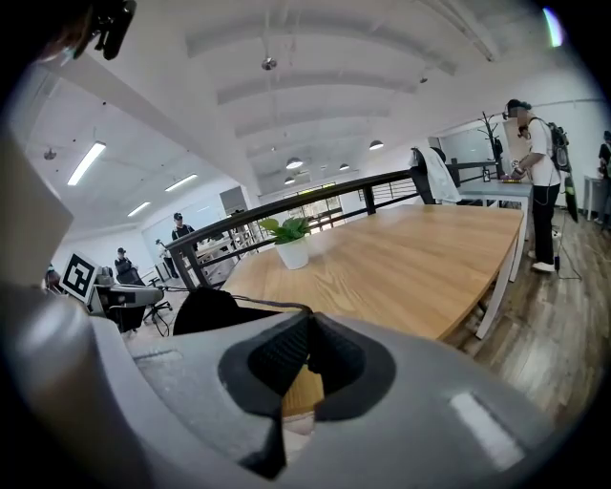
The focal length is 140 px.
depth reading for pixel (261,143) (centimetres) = 409.1
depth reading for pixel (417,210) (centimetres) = 70.6
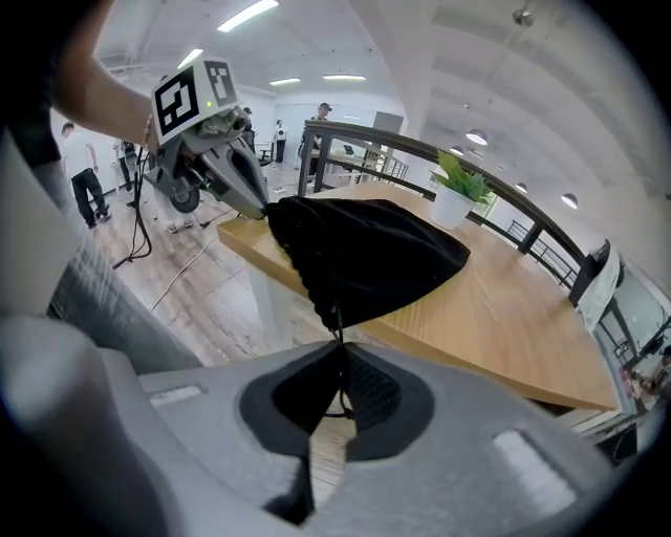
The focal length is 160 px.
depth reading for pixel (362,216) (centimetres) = 25.0
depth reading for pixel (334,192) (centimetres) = 39.6
